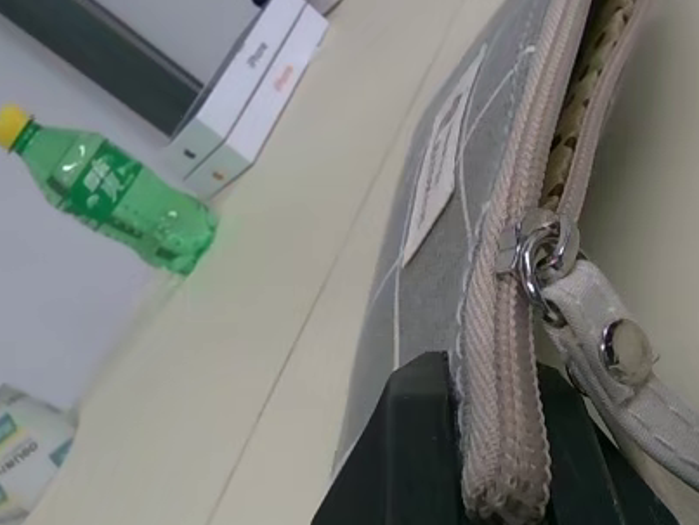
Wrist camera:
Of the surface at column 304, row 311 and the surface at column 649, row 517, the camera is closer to the surface at column 649, row 517.
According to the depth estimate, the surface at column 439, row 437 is 7 centimetres from the camera.
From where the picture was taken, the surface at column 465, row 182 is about 13 centimetres away.
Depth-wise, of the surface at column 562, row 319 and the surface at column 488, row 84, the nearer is the surface at column 562, row 319.
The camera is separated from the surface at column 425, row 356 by 9 centimetres.
